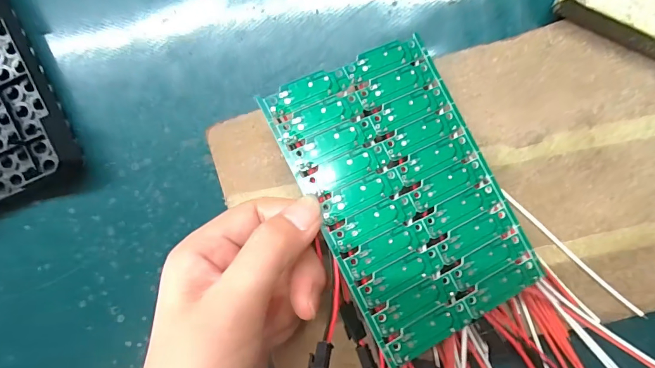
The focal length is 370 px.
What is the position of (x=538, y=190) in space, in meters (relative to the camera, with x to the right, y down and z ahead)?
(0.118, 0.004, 0.205)

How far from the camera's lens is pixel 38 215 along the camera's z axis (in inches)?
8.54

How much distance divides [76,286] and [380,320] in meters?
0.182

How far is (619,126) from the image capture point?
0.201 meters

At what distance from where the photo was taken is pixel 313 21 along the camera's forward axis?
205 millimetres

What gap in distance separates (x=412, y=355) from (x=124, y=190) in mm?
180

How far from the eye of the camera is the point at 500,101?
0.202 meters

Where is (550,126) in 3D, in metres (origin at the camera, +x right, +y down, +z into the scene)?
(0.123, -0.031, 0.203)

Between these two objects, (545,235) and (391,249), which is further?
(545,235)

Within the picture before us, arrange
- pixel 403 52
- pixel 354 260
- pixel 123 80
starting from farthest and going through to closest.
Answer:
pixel 123 80
pixel 403 52
pixel 354 260

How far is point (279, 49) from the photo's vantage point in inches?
8.16

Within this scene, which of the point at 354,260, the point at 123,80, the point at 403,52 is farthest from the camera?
the point at 123,80

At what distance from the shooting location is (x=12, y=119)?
20.7cm

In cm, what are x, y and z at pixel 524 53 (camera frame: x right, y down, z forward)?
(10.6, -7.0, 19.9)

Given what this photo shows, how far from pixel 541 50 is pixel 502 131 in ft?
0.152

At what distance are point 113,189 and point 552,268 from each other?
0.257 meters

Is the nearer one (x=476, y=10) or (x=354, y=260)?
(x=354, y=260)

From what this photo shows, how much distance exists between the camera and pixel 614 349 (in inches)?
8.23

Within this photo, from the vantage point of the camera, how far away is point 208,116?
21.1cm

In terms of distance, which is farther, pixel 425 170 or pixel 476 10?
pixel 476 10

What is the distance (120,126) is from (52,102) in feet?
0.116

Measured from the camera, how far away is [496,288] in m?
0.176

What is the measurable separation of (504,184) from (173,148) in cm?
18.9
